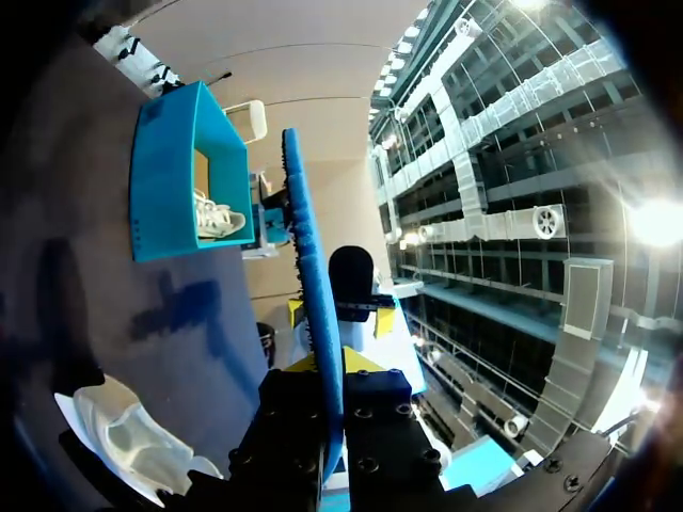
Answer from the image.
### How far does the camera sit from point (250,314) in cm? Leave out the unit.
91

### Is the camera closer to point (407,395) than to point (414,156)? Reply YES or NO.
YES

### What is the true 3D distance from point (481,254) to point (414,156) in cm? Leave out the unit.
363

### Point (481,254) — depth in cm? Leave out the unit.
506

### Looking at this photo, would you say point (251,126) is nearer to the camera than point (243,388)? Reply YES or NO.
NO

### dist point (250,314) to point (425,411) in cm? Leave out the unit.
863

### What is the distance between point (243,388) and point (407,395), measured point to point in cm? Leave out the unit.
75

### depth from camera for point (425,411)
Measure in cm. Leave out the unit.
665

